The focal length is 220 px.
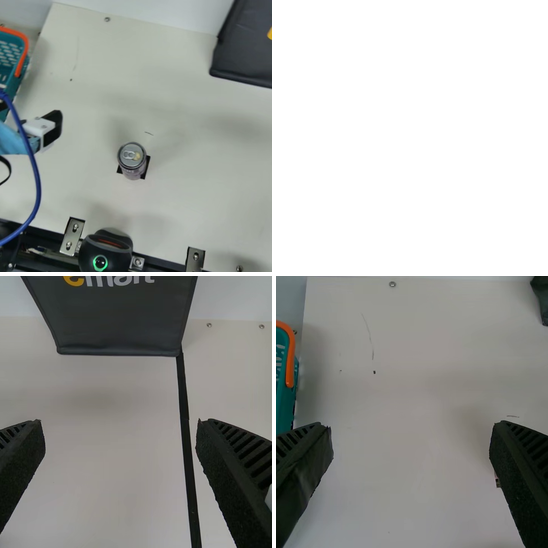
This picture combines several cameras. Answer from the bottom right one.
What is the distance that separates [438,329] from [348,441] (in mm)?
270

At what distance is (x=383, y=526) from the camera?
31.9cm

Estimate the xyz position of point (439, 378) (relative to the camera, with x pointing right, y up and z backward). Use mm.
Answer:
(51, 60, -398)

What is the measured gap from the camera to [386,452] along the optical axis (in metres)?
0.352

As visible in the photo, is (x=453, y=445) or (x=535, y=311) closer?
(x=453, y=445)

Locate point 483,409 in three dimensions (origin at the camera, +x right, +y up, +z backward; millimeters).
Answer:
(126, 4, -384)

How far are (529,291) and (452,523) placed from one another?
1.668ft

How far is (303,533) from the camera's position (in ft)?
1.025

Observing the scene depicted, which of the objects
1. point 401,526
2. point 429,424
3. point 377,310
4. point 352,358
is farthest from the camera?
point 377,310

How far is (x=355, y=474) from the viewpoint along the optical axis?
34.0 cm

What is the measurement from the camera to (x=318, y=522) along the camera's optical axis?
31.7 cm

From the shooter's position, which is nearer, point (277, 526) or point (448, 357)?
point (277, 526)

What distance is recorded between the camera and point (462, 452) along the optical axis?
0.358 m

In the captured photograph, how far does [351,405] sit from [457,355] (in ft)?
0.702

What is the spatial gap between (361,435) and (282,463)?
0.902 feet

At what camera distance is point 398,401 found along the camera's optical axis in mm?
380

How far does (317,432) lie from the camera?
10.8 cm

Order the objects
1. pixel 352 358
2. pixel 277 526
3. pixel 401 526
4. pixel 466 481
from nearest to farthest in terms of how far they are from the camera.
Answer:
pixel 277 526, pixel 401 526, pixel 466 481, pixel 352 358

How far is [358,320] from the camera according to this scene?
1.398 feet

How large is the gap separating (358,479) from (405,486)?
7.0 centimetres

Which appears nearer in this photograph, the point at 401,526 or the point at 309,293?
the point at 401,526

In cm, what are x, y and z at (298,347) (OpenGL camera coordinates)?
(-20.5, 11.6, -40.8)

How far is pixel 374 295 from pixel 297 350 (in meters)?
0.185
